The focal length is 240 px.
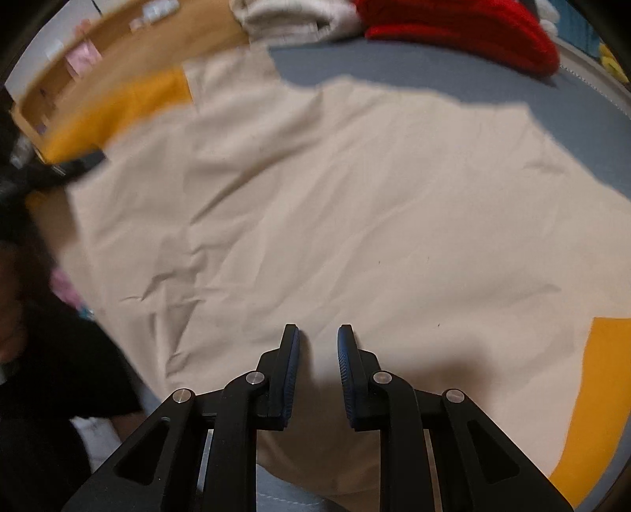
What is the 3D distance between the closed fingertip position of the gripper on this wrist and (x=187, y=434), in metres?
0.09

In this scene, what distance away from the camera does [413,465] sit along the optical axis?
0.138 feet

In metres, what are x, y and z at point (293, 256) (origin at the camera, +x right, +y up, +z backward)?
(-0.014, 0.007, -0.143)

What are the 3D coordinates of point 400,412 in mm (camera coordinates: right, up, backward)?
(27, -46, -64)

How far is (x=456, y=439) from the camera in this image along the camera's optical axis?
0.165ft

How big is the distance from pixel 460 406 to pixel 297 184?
146 mm

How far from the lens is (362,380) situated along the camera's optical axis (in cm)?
8.4

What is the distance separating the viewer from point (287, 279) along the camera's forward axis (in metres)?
0.14

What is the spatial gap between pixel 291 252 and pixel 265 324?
0.04 meters

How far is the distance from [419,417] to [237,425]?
2.18 inches

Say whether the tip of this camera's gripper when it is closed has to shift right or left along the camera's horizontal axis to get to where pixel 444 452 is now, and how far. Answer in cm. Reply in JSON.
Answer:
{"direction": "right", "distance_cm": 4.0}

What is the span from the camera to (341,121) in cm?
15.4

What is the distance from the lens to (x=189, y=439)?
5.5 centimetres

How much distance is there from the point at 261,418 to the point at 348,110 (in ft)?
0.64

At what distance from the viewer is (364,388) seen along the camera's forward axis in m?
0.08

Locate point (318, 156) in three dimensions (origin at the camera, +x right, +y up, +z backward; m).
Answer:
(0.001, 0.075, -0.151)

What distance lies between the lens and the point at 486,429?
5.0cm

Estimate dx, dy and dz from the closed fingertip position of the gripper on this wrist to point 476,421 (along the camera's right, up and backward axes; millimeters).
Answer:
(52, -14, 74)

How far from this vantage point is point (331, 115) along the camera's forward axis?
0.15 metres

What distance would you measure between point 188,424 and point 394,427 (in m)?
0.06

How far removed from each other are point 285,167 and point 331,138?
3.9cm
